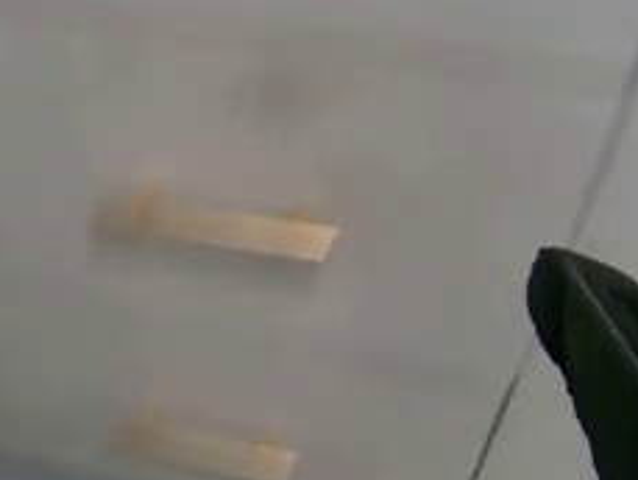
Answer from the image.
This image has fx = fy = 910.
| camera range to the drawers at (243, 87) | 0.48 m |
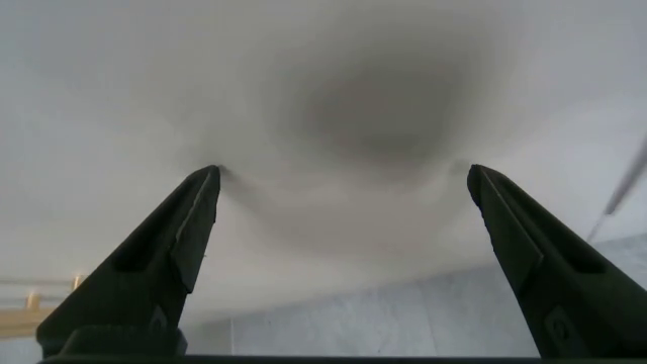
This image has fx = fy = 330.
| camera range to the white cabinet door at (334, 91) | 0.11 m |
